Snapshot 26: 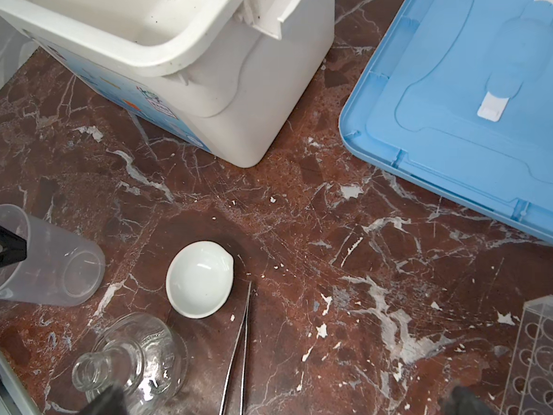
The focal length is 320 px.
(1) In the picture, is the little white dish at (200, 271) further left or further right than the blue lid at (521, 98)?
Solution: left
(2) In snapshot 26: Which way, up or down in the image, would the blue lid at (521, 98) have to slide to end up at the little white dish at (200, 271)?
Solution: down
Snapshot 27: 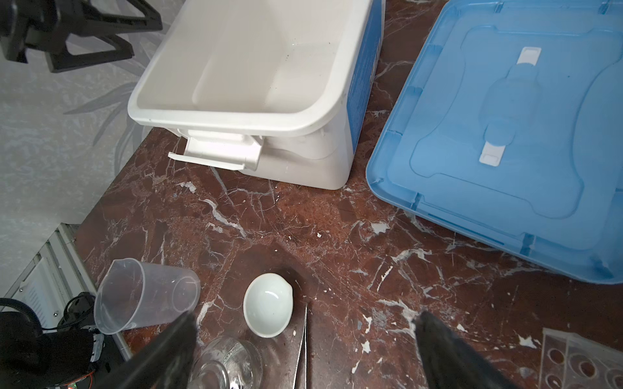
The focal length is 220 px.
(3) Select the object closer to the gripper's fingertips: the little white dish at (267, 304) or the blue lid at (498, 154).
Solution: little white dish
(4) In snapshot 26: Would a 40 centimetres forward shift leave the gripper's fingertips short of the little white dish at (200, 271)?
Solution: no
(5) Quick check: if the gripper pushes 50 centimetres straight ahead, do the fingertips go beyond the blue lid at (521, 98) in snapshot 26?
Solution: yes
